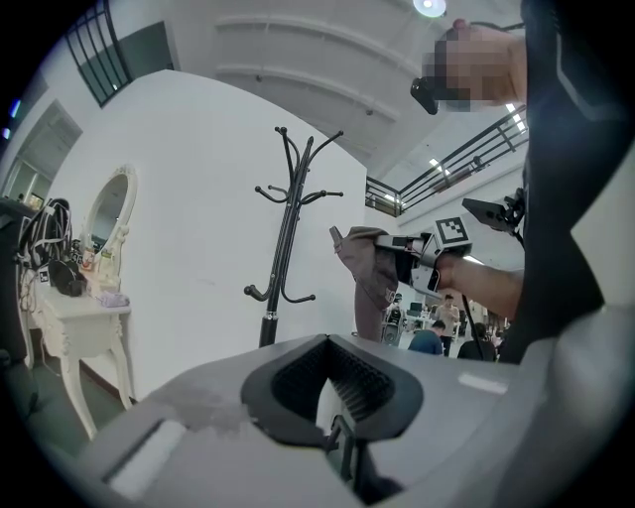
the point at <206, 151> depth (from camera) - 73.1 centimeters
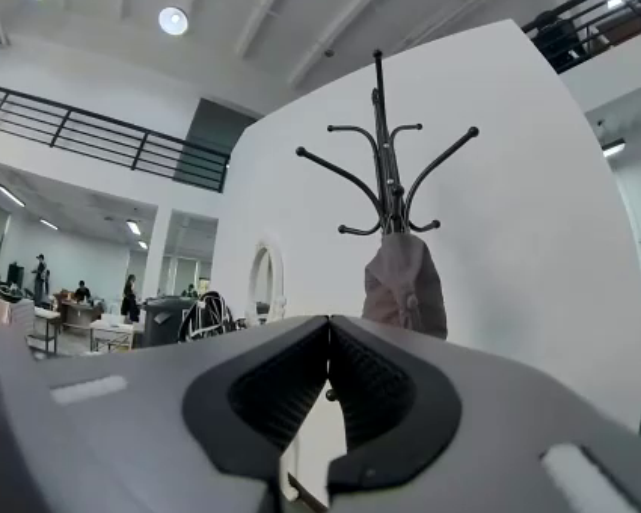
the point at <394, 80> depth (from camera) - 81.9 centimeters
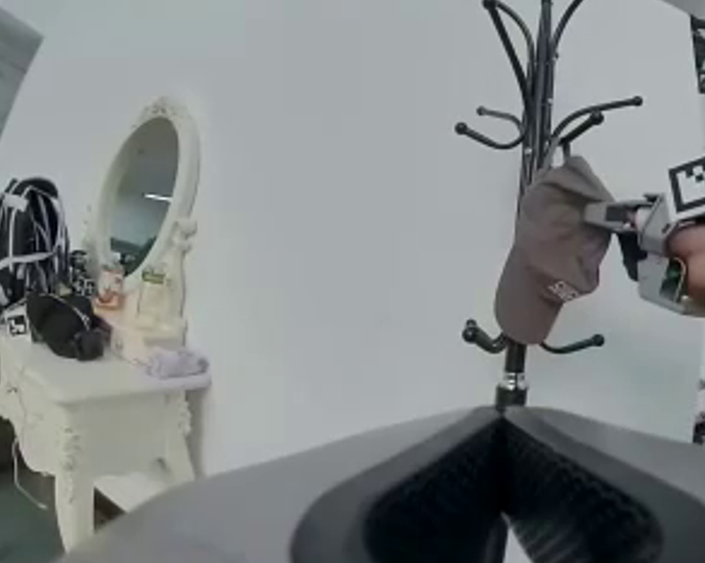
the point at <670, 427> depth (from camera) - 58.8 centimeters
